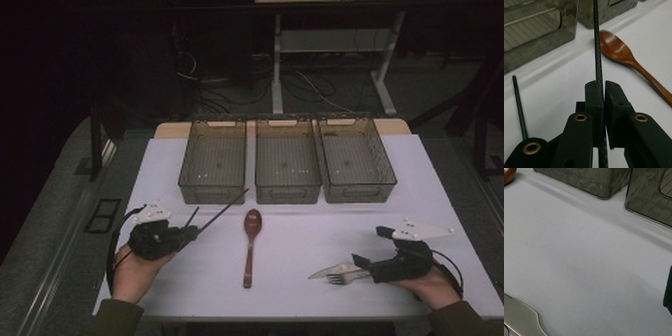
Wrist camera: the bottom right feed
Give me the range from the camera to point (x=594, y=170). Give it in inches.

8 in

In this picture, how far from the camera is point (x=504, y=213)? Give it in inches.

8 in

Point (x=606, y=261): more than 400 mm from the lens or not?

no

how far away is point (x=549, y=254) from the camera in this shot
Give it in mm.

171 mm

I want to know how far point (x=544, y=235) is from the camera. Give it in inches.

7 in

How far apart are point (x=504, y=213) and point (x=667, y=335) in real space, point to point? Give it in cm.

21 cm

